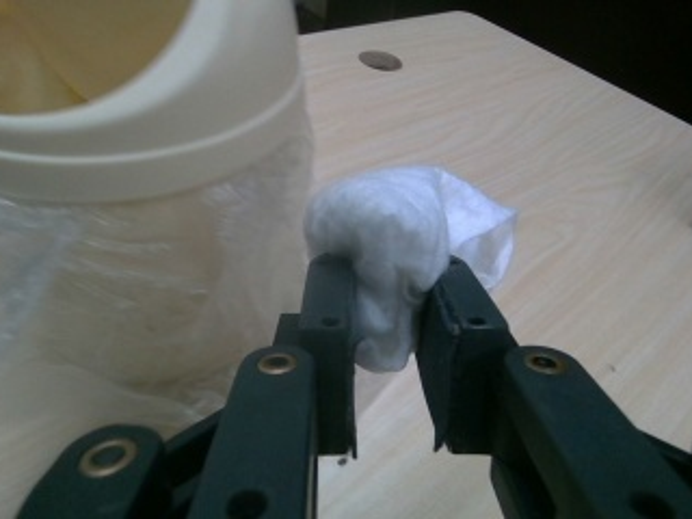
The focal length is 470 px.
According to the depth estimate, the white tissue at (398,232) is 9.3 centimeters from the camera.
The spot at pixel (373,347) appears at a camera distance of 9.8 centimeters.
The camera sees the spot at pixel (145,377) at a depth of 18.5 centimeters.
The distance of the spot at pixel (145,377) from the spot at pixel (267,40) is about 13.4 centimeters.
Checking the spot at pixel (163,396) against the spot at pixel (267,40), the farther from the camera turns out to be the spot at pixel (163,396).
